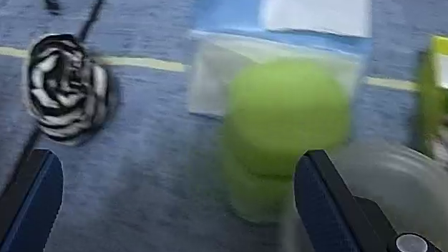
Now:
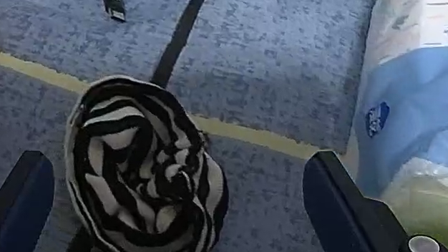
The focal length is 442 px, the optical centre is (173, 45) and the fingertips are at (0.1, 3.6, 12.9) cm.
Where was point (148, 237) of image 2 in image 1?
[63, 110]
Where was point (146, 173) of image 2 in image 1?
[63, 82]
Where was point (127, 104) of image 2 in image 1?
[53, 47]
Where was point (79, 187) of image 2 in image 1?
[30, 98]
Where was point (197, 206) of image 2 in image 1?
[88, 88]
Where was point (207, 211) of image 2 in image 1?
[94, 91]
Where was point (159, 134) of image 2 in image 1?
[68, 58]
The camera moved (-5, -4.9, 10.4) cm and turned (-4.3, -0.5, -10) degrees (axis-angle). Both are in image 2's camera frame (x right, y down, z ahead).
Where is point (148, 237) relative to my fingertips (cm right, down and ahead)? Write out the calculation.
Same point in image 1: (63, 110)
Lens distortion: significant, but it mostly cancels in the depth
With the camera's turn undone = (63, 110) rotated by (4.3, 0.5, 10) degrees = (61, 57)
Disparity in y = 57 - 237 = -180 px
Pixels from centre = 57 - 45 = 12 px
Depth = (focal length * move down - pixels from centre * move ahead) / disparity = (442 * (-4.9) - 12 * 10.4) / (-180) = (-2165.8 - 124.8) / (-180) = -2290.6 / (-180) = 12.7 cm
Right of the camera ~ -0.8 cm
Down from the camera ~ 5.9 cm
From the fingertips = (right, down, depth) - fingertips = (-0.8, 5.9, 12.7) - (0.1, 3.6, 12.9) = (-0.9, 2.3, -0.2) cm
Between the fingers? no
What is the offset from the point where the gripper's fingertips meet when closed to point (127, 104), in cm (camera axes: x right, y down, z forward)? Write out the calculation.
Same point in image 1: (53, 47)
Lens distortion: small
With the camera's turn undone = (53, 47) rotated by (4.3, 0.5, 10) degrees = (61, -7)
Disparity in y = -7 - 104 = -111 px
Pixels from centre = -7 - 45 = -52 px
Depth = (focal length * move down - pixels from centre * move ahead) / disparity = (442 * (-4.9) - (-52) * 10.4) / (-111) = (-2165.8 - (-540.8)) / (-111) = -1625 / (-111) = 14.6 cm
Right of the camera = (x - centre x) * depth / focal length = (127 - 173) * 14.6 / 442 = -1.5 cm
Down from the camera = (y - centre y) * depth / focal length = (104 - 45) * 14.6 / 442 = 1.9 cm
From the fingertips = (right, down, depth) - fingertips = (-1.5, 1.9, 14.6) - (0.1, 3.6, 12.9) = (-1.6, -1.7, 1.7) cm
Between the fingers? no
